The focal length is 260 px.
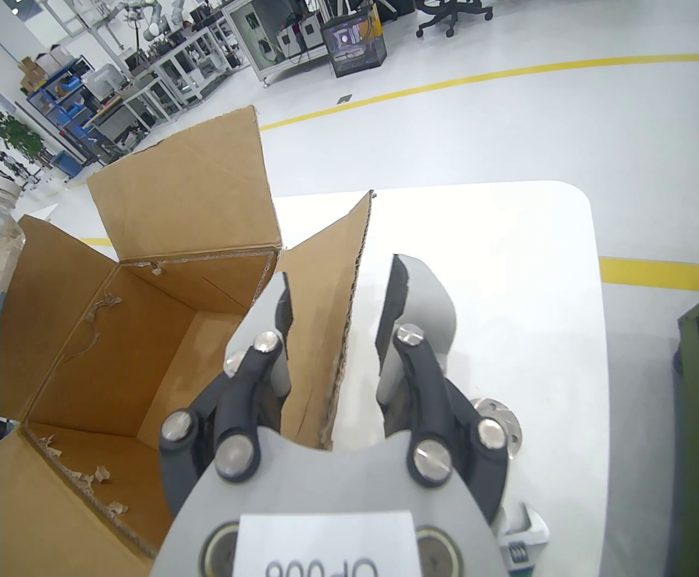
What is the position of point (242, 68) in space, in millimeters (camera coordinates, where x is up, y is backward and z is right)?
(3609, -4249, -1669)

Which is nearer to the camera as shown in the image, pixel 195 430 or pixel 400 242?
pixel 195 430

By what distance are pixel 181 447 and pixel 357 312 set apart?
1.014ft

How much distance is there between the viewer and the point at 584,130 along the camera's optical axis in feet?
3.692

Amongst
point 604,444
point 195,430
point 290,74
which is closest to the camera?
point 195,430

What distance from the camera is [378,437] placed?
279 mm

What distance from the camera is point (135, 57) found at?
3752 millimetres

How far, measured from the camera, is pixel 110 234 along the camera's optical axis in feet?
1.149

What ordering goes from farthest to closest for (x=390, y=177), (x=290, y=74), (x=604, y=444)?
(x=290, y=74) > (x=390, y=177) > (x=604, y=444)

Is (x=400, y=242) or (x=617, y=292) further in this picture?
(x=617, y=292)

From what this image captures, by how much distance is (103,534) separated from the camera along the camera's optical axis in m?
0.156

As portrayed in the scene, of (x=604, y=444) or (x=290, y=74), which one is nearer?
(x=604, y=444)

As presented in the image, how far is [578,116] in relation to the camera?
118.2 centimetres

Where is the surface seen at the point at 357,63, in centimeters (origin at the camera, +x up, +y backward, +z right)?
(201.1, -232.3, 15.6)

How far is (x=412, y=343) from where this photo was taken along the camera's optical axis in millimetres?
79

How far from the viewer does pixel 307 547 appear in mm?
46

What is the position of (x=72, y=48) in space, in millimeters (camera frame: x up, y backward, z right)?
(3942, -3800, -4495)

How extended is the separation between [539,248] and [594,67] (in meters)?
1.950

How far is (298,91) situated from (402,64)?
3.616 feet

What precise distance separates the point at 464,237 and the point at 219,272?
1.066 feet

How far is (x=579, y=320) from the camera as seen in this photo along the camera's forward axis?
25.8 cm

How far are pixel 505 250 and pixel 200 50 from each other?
5.721 meters

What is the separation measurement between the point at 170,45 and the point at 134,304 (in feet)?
17.697
